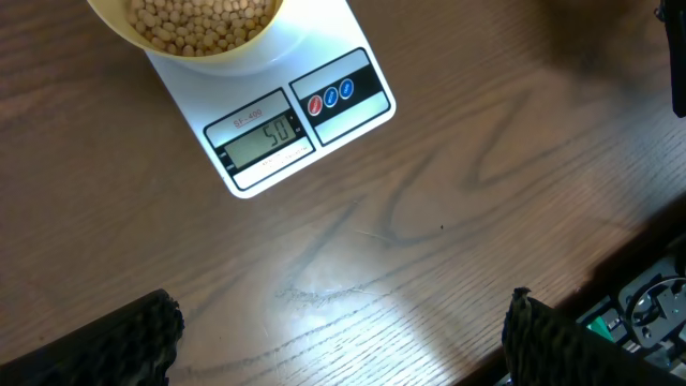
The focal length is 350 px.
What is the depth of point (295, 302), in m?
0.294
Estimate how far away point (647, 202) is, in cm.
36.3
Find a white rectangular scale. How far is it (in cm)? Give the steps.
Location: (316, 58)
Opposite edges: (190, 124), (360, 27)
Span in pixels = sqrt((360 - 190)^2 + (124 - 27)^2) = 196 px
Actual span ≈ 15.2 cm
Depth = focal length * actual span / span in pixels = 350 * 15.2 / 196 = 27.1 cm
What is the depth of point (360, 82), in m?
0.281
